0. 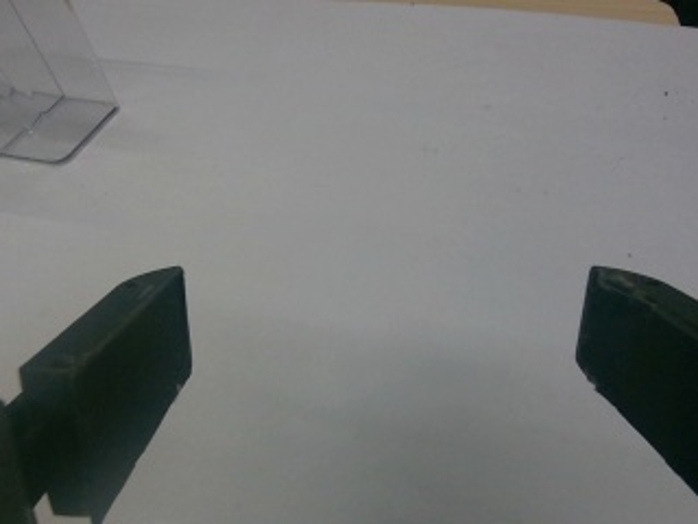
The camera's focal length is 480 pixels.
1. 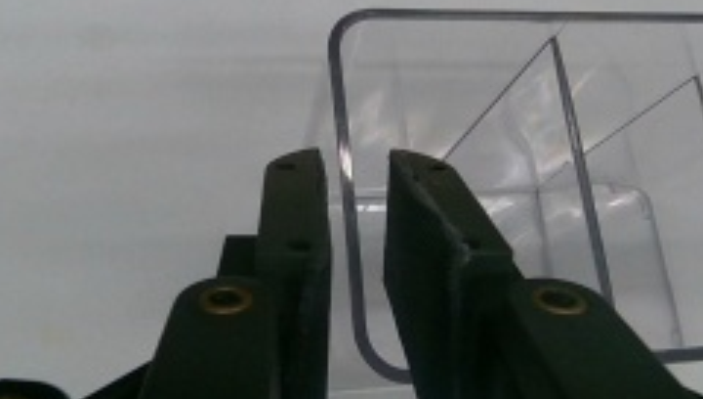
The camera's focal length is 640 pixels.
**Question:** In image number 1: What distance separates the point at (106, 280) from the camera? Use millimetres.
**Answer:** approximately 189 millimeters

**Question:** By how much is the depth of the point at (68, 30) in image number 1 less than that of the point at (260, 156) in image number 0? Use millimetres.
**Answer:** 36 millimeters

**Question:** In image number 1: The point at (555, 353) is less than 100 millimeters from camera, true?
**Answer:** yes

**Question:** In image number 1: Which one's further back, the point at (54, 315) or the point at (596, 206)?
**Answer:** the point at (596, 206)

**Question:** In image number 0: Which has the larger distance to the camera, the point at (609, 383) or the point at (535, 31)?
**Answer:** the point at (535, 31)

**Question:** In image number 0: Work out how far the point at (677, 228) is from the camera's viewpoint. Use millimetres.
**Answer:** approximately 205 millimeters

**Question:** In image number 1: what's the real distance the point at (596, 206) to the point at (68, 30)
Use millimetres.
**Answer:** approximately 191 millimeters

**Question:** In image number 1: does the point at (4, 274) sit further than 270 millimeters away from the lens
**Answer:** no

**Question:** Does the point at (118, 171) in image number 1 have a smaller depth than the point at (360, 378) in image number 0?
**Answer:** no

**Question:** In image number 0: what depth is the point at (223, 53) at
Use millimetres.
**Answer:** approximately 320 millimeters

